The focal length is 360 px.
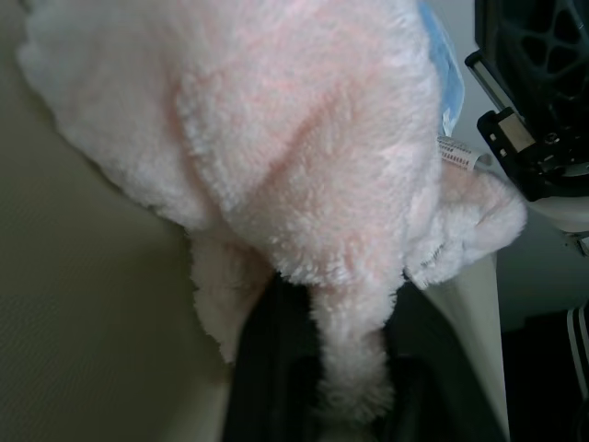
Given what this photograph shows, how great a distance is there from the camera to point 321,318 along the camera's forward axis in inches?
2.38

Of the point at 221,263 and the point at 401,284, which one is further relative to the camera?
the point at 221,263

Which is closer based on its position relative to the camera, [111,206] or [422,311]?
[422,311]

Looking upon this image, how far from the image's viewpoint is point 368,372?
0.197ft

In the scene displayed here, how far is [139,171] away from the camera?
0.266 feet

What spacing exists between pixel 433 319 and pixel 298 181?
0.106ft

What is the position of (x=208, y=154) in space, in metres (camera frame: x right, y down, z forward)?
(-0.015, -0.012, 0.065)

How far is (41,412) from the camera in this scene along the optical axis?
0.08 metres

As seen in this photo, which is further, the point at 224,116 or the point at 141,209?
the point at 141,209

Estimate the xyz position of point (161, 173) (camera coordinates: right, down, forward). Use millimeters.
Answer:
(-29, -11, 80)

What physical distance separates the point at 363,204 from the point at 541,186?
0.388ft

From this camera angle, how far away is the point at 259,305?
0.211 feet

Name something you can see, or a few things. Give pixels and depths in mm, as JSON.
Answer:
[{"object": "towel", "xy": [304, 138], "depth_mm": 63}]

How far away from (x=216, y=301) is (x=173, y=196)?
0.03 meters

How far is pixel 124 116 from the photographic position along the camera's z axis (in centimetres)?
7.6

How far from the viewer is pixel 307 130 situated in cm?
6.3

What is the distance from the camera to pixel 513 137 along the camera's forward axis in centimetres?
13.0
